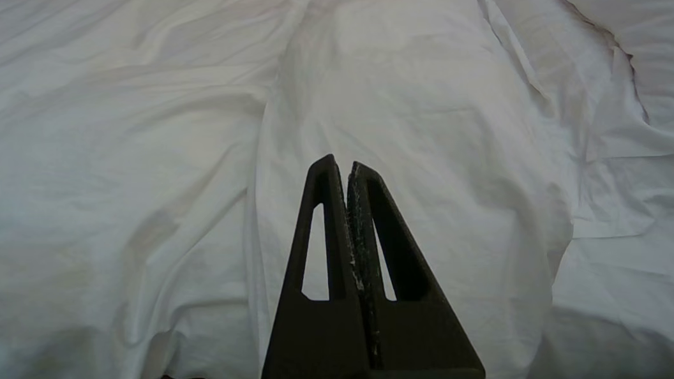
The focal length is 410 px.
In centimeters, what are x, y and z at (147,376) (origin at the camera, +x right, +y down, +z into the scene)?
(-19.2, 18.8, 40.1)

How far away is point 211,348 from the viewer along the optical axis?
39.7 cm

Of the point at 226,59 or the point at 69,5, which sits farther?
the point at 69,5

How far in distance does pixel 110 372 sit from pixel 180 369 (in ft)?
0.215

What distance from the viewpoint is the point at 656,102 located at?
48.4cm

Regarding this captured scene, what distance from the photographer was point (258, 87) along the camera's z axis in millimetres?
524

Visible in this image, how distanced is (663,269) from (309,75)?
441 millimetres

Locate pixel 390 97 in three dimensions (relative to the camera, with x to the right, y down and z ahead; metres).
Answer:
(0.054, -0.094, 0.428)

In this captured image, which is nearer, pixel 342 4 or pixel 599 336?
pixel 599 336

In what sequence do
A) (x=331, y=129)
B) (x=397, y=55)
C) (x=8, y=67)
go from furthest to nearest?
(x=8, y=67), (x=397, y=55), (x=331, y=129)

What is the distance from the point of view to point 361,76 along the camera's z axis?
449mm

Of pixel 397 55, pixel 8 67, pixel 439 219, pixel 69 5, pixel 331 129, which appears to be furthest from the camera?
pixel 69 5

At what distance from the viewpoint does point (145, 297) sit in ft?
1.261

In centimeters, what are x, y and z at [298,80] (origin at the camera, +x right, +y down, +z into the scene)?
(-4.6, -12.4, 47.1)

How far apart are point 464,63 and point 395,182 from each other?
0.612 feet

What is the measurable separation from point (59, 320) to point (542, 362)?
1.645 feet

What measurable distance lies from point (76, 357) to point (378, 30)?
50.9 centimetres

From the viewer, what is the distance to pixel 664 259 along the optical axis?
0.464 metres

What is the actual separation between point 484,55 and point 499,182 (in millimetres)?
203

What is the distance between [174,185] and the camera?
0.419m

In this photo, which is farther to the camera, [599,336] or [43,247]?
[599,336]

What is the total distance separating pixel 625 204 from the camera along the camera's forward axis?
0.490m

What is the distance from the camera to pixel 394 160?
396 mm
